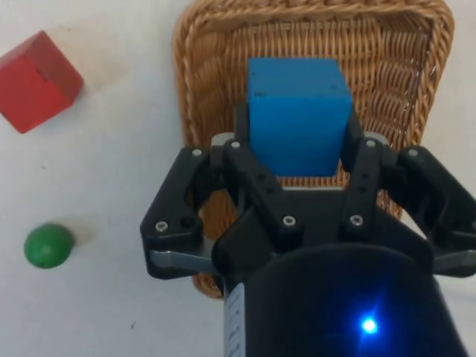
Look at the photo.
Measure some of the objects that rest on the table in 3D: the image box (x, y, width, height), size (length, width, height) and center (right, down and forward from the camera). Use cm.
1. green ball: [24, 224, 50, 44]; [4.1, 3.0, 4.2]; [-18.6, 6.1, 45.3] cm

